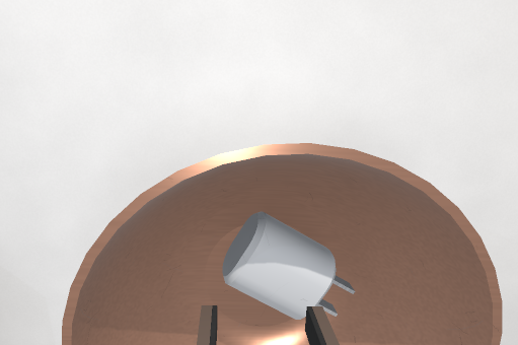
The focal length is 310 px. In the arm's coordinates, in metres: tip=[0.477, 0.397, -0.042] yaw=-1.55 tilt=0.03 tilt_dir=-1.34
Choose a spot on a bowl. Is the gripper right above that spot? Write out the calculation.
Bowl: at (335, 203)
Spot straight below the gripper: (257, 298)
Gap right in the picture ≈ 0.033 m
Gap up in the picture ≈ 0.034 m
Picture right, in the arm's axes = (cos(yaw), sin(yaw)) = (cos(-1.55), sin(-1.55)) = (0.021, -1.000)
Picture up, in the arm's axes = (-sin(yaw), cos(yaw)) = (1.000, 0.021)
Move = gap right × picture right + gap up × picture up = 0.033 × (0.021, -1.000) + 0.034 × (1.000, 0.021) = (0.035, -0.032) m
New position = tip + move = (0.477, 0.397) + (0.035, -0.032) = (0.512, 0.365) m
Length of the move = √(0.035² + (-0.032)²) = 0.047 m
Lined up (within 0.02 m)? 0.047 ≥ 0.02, so no
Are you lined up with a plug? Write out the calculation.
Plug: at (281, 267)
Spot straight below the gripper: (257, 298)
Gap right in the picture ≈ 0.007 m
Gap up in the picture ≈ 0.016 m
Picture right, in the arm's axes = (cos(yaw), sin(yaw)) = (cos(-1.55), sin(-1.55)) = (0.021, -1.000)
Picture up, in the arm's axes = (-sin(yaw), cos(yaw)) = (1.000, 0.021)
Move = gap right × picture right + gap up × picture up = 0.007 × (0.021, -1.000) + 0.016 × (1.000, 0.021) = (0.016, -0.007) m
New position = tip + move = (0.477, 0.397) + (0.016, -0.007) = (0.493, 0.390) m
Length of the move = √(0.016² + (-0.007)²) = 0.017 m
Lined up (within 0.02 m)? 0.017 < 0.02, so yes
